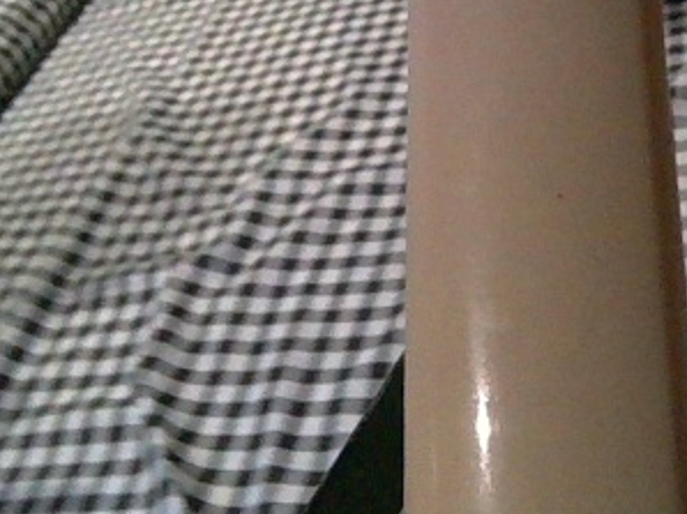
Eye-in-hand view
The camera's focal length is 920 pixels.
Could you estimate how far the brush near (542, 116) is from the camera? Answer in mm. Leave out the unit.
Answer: 74
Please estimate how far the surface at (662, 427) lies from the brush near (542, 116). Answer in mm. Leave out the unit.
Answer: 26
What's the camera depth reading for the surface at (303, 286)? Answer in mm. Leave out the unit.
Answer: 576
